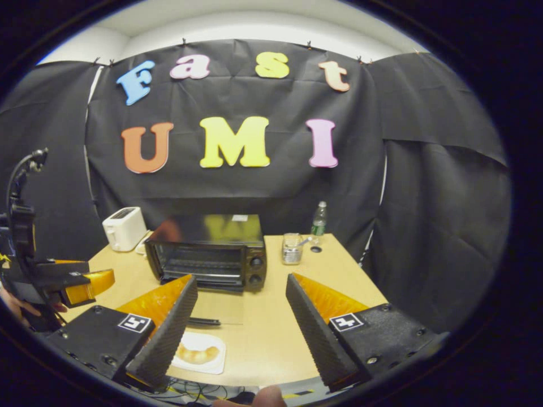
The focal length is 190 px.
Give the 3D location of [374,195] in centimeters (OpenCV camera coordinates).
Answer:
(69.6, -6.0, 107.5)

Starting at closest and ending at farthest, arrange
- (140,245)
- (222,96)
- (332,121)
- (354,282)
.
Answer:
1. (354,282)
2. (140,245)
3. (222,96)
4. (332,121)

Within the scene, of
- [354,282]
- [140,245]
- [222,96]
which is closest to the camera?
[354,282]

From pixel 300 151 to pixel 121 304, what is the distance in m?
1.091

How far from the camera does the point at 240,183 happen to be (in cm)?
93.4

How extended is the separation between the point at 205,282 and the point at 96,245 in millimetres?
786

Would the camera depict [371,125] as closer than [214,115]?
No

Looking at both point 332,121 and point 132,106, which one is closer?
point 132,106

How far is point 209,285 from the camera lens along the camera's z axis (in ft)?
1.553

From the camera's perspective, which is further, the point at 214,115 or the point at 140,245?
the point at 214,115

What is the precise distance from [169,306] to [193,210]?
0.906 meters

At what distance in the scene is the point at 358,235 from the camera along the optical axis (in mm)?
1140

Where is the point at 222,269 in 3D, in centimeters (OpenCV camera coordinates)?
(-14.9, 24.1, 52.4)

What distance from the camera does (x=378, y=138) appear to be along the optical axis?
3.219ft

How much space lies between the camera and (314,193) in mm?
1008

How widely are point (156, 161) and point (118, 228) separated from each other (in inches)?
17.99

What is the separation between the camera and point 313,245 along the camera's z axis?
819 mm

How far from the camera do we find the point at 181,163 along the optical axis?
33.22 inches

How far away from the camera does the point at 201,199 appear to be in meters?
0.911

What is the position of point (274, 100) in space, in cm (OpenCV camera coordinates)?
(4.2, -65.3, 86.4)

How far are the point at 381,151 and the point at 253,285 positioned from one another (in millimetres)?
1160

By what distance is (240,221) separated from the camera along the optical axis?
2.020 feet

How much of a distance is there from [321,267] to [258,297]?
289 millimetres
